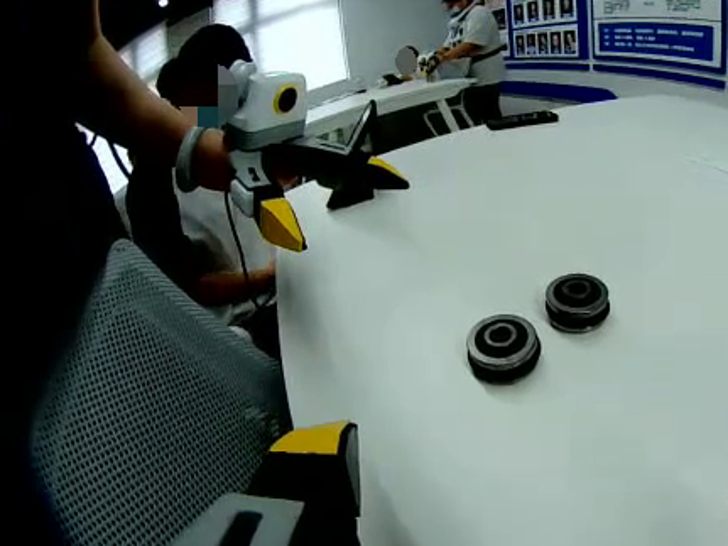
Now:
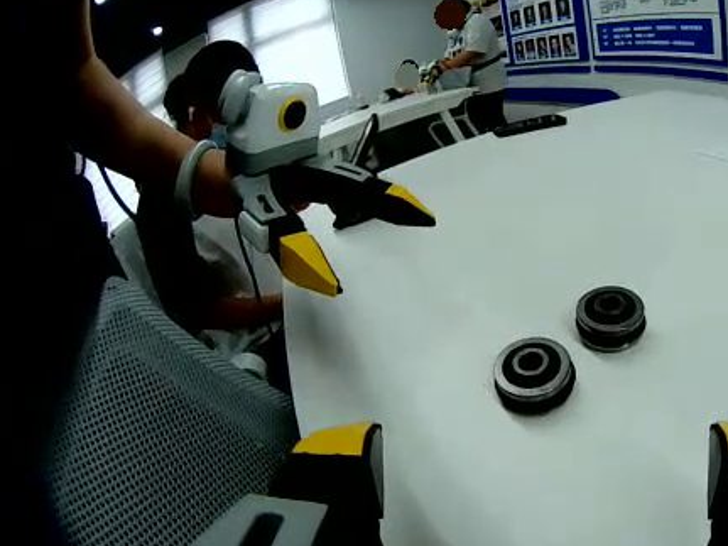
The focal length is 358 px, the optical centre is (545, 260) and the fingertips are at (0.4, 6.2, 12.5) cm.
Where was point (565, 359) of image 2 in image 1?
[531, 335]
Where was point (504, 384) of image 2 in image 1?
[474, 353]
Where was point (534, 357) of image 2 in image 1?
[504, 331]
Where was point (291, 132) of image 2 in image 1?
[284, 115]
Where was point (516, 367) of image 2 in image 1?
[486, 339]
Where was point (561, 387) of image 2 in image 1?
[526, 359]
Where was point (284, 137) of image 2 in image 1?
[278, 119]
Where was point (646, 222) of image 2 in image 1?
[622, 219]
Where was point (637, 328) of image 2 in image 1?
[601, 312]
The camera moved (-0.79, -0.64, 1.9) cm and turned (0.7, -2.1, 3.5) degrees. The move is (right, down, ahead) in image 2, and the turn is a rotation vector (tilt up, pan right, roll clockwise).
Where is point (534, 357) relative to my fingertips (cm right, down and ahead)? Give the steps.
In image 1: (504, 331)
Lens distortion: small
With the camera's turn undone = (504, 331) rotated by (-0.7, 2.1, -3.5) degrees = (522, 337)
Disparity in y = 337 − 357 = -20 px
Pixels from centre = 337 − 260 = 77 px
Depth = (focal length × move down − pixels from centre × move ahead) / disparity = (358 × (-0.64) − 77 × 1.9) / (-20) = (-229.12 − 146.3) / (-20) = -375.42 / (-20) = 18.8 cm
Right of the camera = (x − centre x) × depth / focal length = (534 − 545) × 18.8 / 358 = -0.6 cm
Down from the camera = (y − centre y) × depth / focal length = (357 − 260) × 18.8 / 358 = 5.1 cm
From the fingertips = (right, down, depth) − fingertips = (-0.6, 5.1, 18.8) − (0.4, 6.2, 12.5) = (-1.0, -1.1, 6.3) cm
Between the fingers? no
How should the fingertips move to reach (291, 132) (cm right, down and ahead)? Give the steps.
In image 1: (284, 115)
Lens distortion: too large to triangulate
Depth ≈ 20.3 cm
Right of the camera ≈ -18.7 cm
Down from the camera ≈ -9.4 cm
From the fingertips = (right, down, depth) − fingertips = (-18.7, -9.4, 20.3) − (0.4, 6.2, 12.5) = (-19.1, -15.6, 7.8) cm
Between the fingers? no
